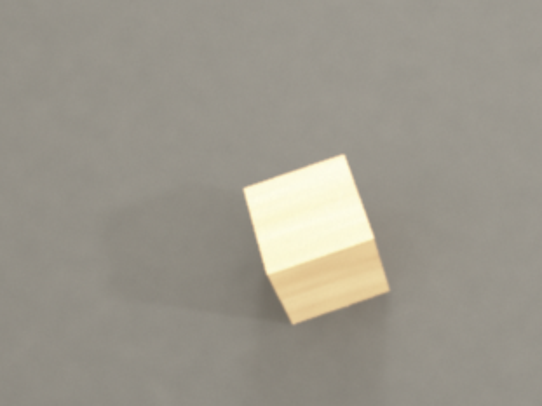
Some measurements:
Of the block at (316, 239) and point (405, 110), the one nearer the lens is the block at (316, 239).
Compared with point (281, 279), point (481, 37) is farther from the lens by 2.3 inches.
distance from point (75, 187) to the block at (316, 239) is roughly 3.9 inches
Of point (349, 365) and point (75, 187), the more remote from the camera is point (75, 187).
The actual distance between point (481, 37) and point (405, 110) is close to 1.4 inches.
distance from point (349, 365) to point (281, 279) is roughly 1.2 inches
